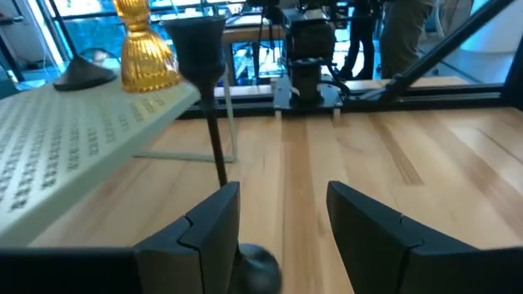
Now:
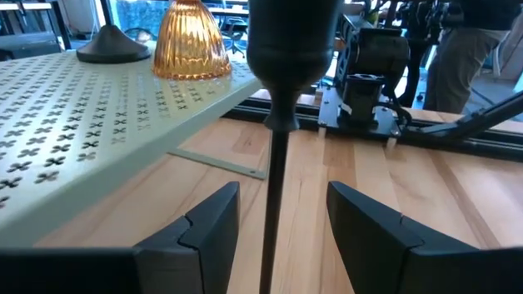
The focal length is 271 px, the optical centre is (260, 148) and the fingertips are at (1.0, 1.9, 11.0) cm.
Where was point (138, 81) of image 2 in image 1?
[112, 99]
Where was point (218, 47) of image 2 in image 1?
[171, 61]
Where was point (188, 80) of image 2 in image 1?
[152, 91]
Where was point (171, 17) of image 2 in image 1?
[128, 44]
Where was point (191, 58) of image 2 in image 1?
[151, 73]
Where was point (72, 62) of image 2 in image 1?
[52, 94]
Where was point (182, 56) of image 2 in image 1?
[144, 72]
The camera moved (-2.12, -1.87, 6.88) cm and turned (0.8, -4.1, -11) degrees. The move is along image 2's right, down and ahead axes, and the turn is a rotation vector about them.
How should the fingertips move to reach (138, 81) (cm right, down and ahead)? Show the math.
In image 1: (112, 99)
Lens distortion: small, but there's too little parallax to triangulate reliably
Estimated depth ~ 21.3 cm
Right of the camera ~ -9.7 cm
Down from the camera ~ -5.4 cm
From the fingertips = (right, down, depth) - fingertips = (-9.7, -5.4, 21.3) - (1.0, 1.9, 11.0) = (-10.7, -7.3, 10.3) cm
Between the fingers? no
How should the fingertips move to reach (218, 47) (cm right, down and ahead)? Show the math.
In image 1: (171, 61)
Lens distortion: small
Corrected for the turn = (171, 61) rotated by (-0.8, 4.1, 11) degrees = (210, 54)
Parallax in x = 210 - 218 = -8 px, too small to triangulate
Estimated depth ~ 23.9 cm
Right of the camera = (x - centre x) * depth / focal length = (218 - 260) * 23.9 / 271 = -3.7 cm
Down from the camera = (y - centre y) * depth / focal length = (47 - 148) * 23.9 / 271 = -8.9 cm
From the fingertips = (right, down, depth) - fingertips = (-3.7, -8.9, 23.9) - (1.0, 1.9, 11.0) = (-4.7, -10.8, 12.9) cm
Between the fingers? no
